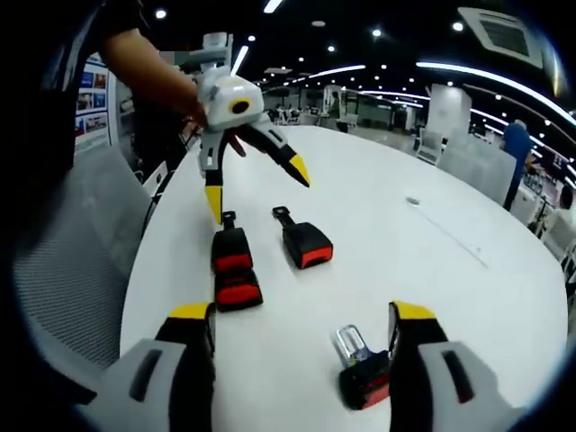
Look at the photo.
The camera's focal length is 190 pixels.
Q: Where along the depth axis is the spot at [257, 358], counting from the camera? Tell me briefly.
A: Looks like 139 millimetres.
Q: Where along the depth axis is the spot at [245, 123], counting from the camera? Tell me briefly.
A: Looks like 232 millimetres.
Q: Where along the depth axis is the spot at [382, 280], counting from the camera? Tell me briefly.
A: Looks like 220 millimetres.
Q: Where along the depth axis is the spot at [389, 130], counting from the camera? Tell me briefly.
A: Looks like 4728 millimetres.
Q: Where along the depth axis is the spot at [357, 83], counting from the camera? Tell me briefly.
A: Looks like 4551 millimetres.
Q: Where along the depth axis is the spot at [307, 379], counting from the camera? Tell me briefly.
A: Looks like 124 millimetres.
